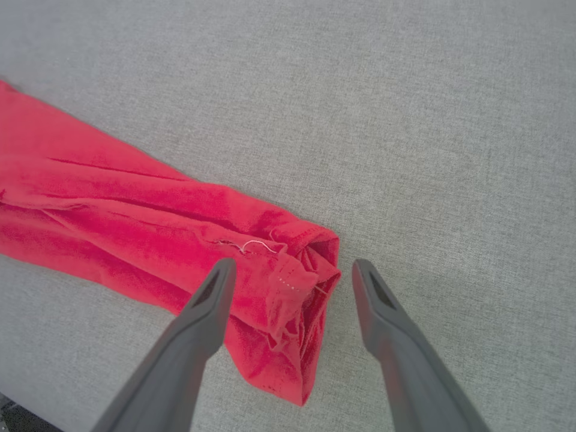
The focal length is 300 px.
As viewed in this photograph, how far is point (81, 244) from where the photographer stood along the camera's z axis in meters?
0.221

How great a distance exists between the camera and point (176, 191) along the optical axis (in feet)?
0.673

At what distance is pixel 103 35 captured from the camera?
0.317m

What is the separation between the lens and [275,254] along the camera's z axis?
160 millimetres

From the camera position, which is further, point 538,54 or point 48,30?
point 48,30

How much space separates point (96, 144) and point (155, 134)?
0.047 m

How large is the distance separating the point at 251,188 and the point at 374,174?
90mm

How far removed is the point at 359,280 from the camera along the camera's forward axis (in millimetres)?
99

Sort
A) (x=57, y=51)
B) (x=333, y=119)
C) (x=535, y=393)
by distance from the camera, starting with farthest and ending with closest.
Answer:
1. (x=57, y=51)
2. (x=333, y=119)
3. (x=535, y=393)

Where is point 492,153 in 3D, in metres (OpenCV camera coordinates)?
(0.144, -0.044, 0.210)

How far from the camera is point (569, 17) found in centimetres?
25.5

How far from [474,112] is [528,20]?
4.68 inches

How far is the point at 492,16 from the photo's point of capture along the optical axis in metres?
0.261

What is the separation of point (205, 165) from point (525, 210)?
0.229m

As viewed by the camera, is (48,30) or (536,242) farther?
(48,30)

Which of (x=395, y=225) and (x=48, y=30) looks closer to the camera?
(x=395, y=225)

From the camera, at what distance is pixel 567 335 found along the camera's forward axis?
6.59 inches

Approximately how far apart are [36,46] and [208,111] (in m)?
0.248

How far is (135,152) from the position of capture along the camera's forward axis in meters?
0.243

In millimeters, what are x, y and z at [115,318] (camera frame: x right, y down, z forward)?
(-129, 76, 217)

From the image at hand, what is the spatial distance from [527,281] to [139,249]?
0.250m

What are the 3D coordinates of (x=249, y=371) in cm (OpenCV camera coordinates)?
(-2.3, 9.2, 17.0)

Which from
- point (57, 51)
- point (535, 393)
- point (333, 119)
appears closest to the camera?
point (535, 393)
